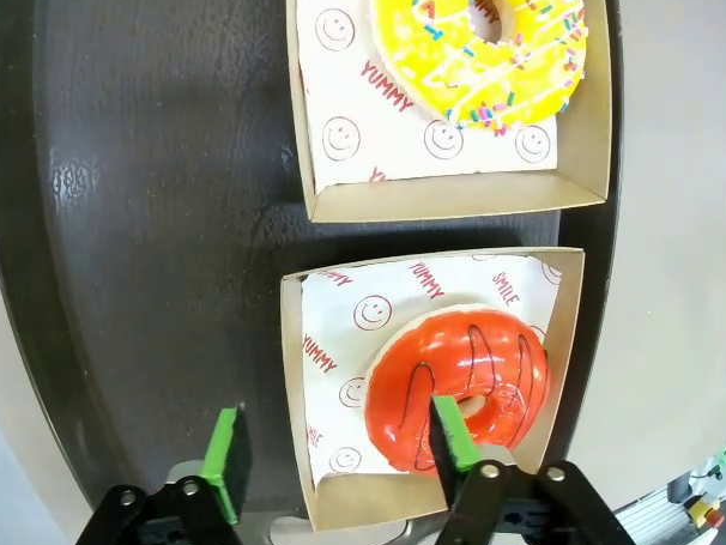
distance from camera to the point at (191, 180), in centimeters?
About 17.2cm.

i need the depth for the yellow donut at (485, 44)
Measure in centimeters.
About 14.2cm.

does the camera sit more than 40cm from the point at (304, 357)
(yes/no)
No.

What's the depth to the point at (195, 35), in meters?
About 0.153m.

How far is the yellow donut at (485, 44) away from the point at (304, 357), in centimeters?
About 15.6cm.

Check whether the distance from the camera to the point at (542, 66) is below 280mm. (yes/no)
Yes.

